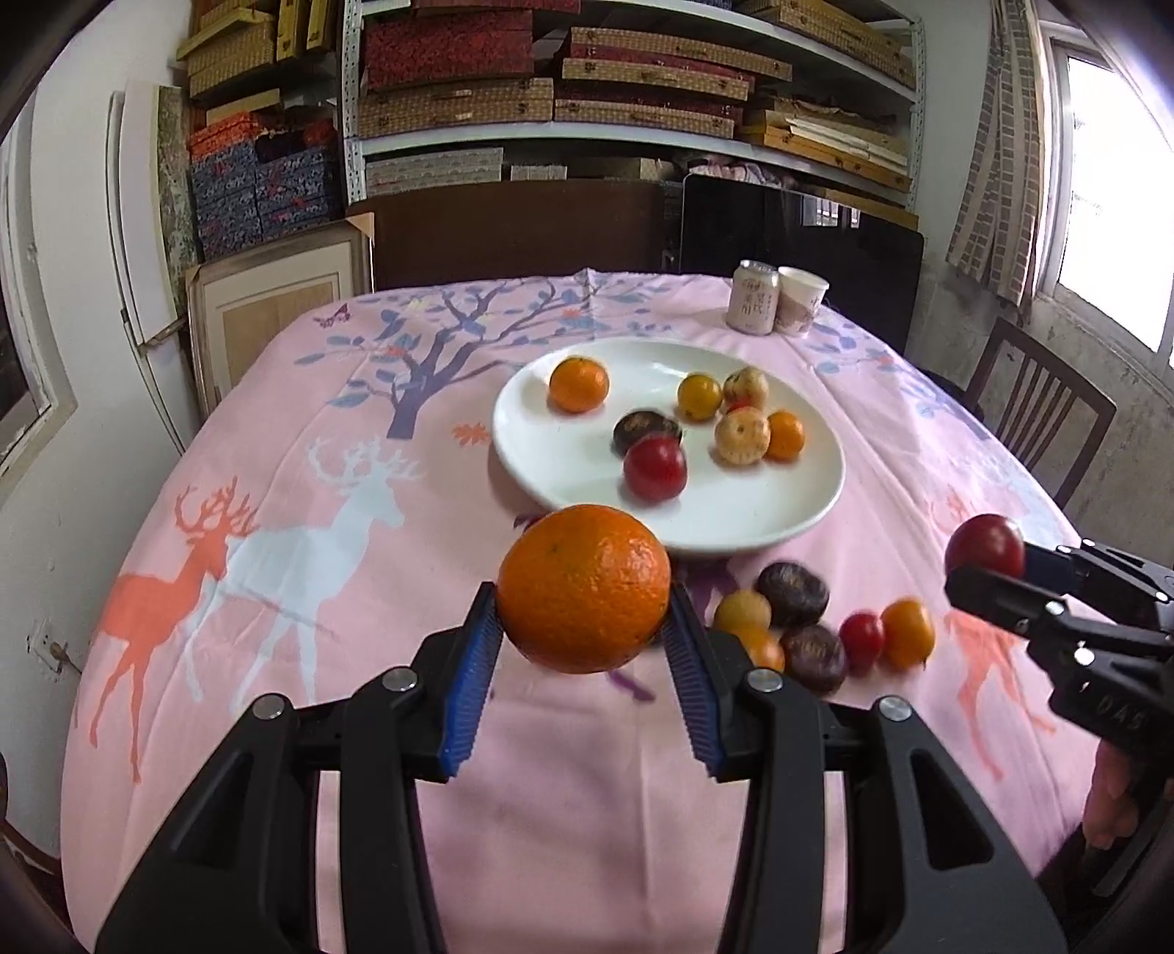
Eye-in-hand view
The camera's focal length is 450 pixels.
1. Compare the depth of the dark brown fruit at (797, 594) and the orange at (585, 581). Which is farther?
the dark brown fruit
2. will need to grip the orange at (585, 581), how wide is it
4.3 cm
3. For the log: distance between the dark brown fruit at (797, 594) and the paper cup at (800, 289)?
45.5 cm
4. Is the paper cup or the white plate the nearer one?
the white plate
